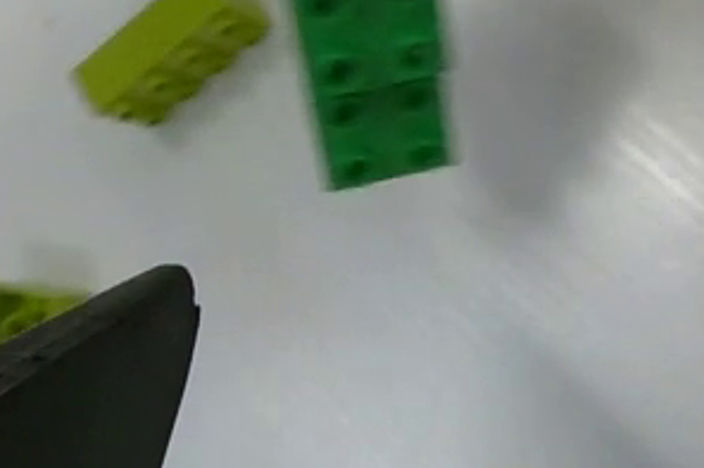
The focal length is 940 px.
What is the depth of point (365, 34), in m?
0.189
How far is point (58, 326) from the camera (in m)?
0.114
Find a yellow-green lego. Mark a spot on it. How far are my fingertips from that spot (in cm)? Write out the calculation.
Where the fingertips would meet: at (452, 291), depth ~ 14.9 cm
Yellow-green lego: at (186, 36), depth ~ 31.5 cm
Ahead = object depth - fingertip depth = 31.5 - 14.9 = 16.6 cm
Right of the fingertips ~ -9.7 cm
Down from the fingertips ~ -6.5 cm
Straight-line distance = sqrt(ahead**2 + right**2 + down**2) = sqrt(16.6**2 + (-9.7)**2 + (-6.5)**2) = 20.3 cm
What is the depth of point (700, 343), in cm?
29.1
